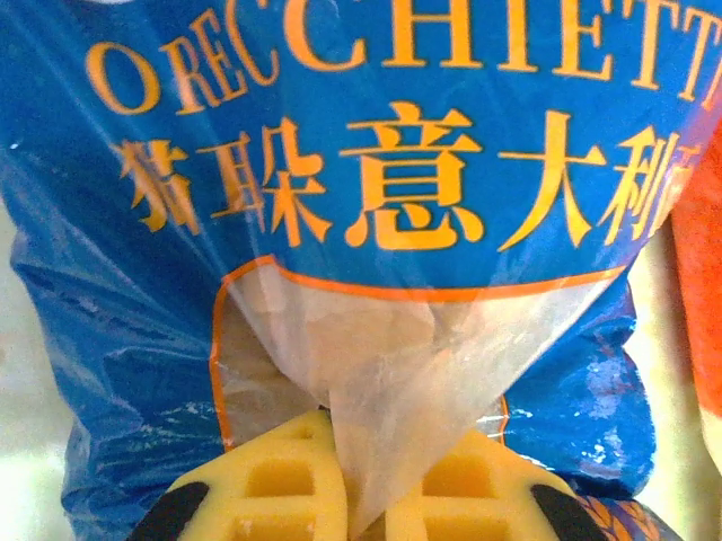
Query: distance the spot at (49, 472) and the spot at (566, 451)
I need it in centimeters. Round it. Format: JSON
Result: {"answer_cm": 13}
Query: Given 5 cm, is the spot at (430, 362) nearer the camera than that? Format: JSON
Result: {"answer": false}
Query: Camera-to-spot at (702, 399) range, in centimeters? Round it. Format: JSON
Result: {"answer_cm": 14}
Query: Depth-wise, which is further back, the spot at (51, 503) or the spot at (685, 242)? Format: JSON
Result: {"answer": "spot at (685, 242)"}
